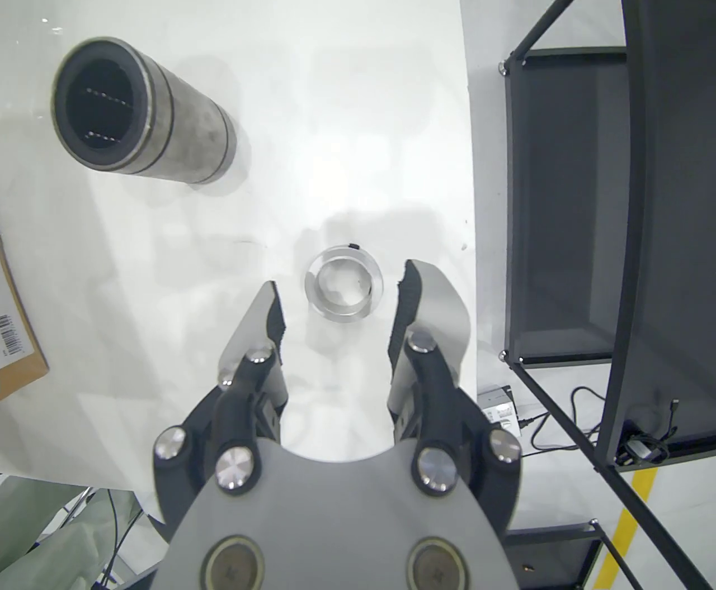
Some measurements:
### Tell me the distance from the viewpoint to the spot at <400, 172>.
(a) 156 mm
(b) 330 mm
a

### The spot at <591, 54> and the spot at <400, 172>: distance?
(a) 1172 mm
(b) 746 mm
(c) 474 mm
b

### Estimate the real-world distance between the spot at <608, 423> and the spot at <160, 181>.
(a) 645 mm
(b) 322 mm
a

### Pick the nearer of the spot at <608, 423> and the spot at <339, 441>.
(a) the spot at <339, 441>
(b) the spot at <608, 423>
a

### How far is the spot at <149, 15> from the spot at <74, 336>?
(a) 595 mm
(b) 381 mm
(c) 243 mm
c

